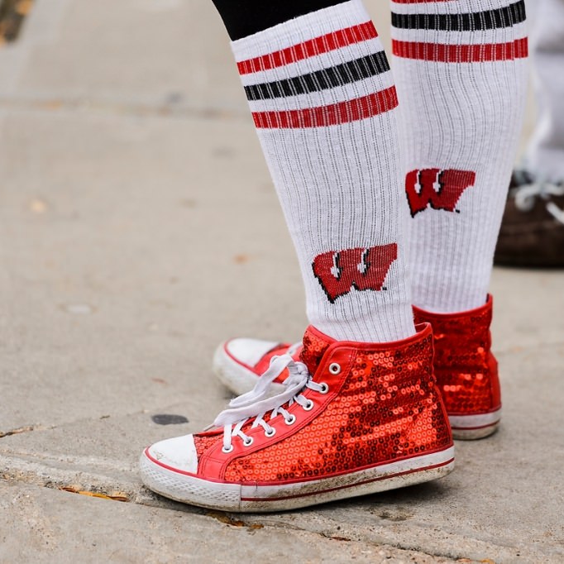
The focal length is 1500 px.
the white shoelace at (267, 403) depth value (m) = 1.2
